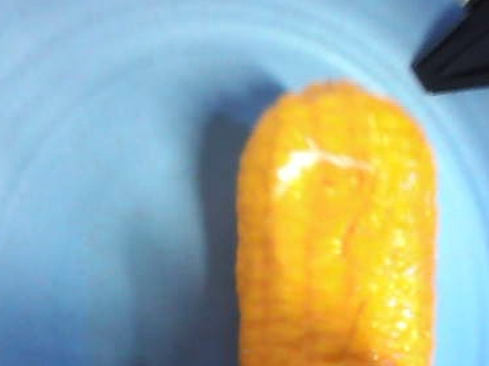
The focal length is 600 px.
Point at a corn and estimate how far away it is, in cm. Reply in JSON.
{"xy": [338, 344], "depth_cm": 12.6}
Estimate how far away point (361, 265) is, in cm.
12.8
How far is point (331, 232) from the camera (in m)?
0.13
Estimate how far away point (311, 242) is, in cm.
12.6
